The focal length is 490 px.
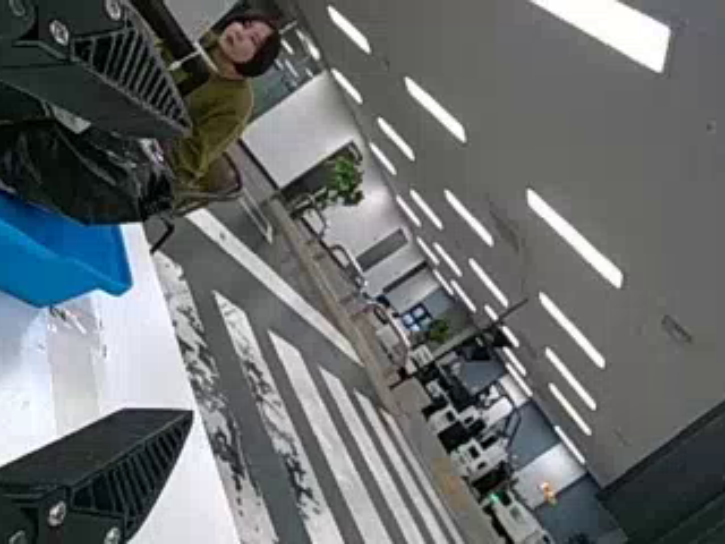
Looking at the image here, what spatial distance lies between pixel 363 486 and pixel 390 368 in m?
3.852

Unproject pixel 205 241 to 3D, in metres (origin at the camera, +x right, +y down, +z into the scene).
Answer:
(-1.282, -0.249, 4.029)

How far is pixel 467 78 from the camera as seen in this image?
464.2cm

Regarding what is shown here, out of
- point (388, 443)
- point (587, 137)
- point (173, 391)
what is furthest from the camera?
point (388, 443)

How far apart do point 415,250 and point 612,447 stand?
15.900 ft

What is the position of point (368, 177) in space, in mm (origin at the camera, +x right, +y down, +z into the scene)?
(100, -1609, 8426)

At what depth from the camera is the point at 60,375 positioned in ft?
1.407

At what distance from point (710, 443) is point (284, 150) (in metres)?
7.551

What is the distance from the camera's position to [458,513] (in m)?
6.512

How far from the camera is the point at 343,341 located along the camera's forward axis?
696.2 centimetres

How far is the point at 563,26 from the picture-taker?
299.8 centimetres

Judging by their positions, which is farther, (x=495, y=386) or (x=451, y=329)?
(x=495, y=386)

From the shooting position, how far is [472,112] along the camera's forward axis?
16.397 ft

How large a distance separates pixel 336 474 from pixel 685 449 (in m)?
2.381

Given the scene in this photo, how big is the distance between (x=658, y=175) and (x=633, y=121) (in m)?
0.387

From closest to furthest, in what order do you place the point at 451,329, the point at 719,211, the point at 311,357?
1. the point at 719,211
2. the point at 311,357
3. the point at 451,329

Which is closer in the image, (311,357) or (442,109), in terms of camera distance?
(311,357)

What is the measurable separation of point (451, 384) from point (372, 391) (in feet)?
11.542

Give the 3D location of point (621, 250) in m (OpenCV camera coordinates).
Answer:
(2.141, -0.177, 4.009)

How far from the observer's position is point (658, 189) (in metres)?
3.111

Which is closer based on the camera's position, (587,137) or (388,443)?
(587,137)

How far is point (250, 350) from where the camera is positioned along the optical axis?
3.325m

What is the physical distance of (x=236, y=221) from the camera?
555.2cm
